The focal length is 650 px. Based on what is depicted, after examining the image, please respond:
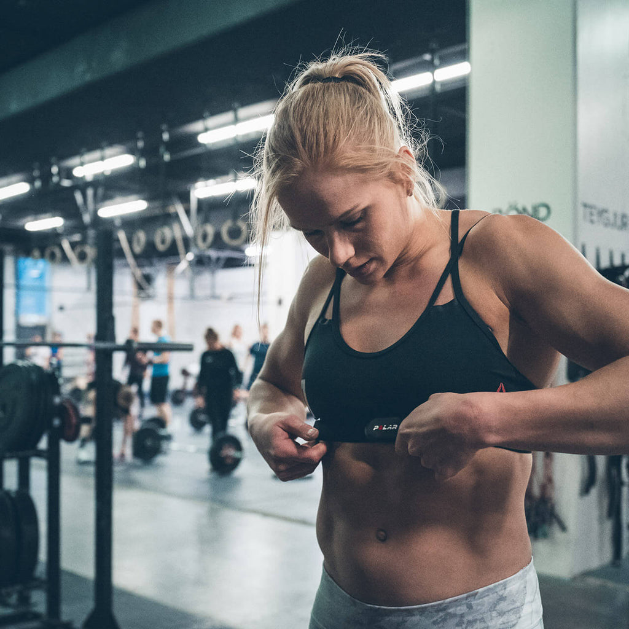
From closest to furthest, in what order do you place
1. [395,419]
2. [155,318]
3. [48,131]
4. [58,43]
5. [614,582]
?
1. [395,419]
2. [614,582]
3. [58,43]
4. [48,131]
5. [155,318]

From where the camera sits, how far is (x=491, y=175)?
3.29 meters

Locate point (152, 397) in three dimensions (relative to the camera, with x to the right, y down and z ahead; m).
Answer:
(-1.84, 0.95, 7.42)

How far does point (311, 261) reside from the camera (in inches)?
41.7

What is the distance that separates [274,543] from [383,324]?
312cm

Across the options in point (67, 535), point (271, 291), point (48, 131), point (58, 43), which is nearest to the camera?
point (67, 535)

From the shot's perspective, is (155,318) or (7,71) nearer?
(7,71)

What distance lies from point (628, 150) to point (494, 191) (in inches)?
29.8

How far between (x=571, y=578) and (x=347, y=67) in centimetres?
294

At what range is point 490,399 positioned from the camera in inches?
25.1

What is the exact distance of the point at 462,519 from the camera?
2.61 feet

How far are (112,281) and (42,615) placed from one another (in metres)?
1.37

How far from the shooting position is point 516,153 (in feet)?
10.5

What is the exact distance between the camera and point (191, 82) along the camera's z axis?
505cm

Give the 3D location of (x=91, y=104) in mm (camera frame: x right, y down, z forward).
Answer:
(-1886, -1771, 5520)

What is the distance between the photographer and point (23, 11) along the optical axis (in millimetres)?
4652

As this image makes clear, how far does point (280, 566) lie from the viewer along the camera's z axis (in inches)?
130

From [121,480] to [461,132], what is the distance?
519cm

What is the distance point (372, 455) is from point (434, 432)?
0.20 metres

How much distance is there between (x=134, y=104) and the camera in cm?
556

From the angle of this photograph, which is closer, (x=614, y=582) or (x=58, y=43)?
(x=614, y=582)

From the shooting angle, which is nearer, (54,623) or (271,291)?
(54,623)

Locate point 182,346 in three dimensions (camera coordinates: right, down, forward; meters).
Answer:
(-0.50, 0.12, 2.45)
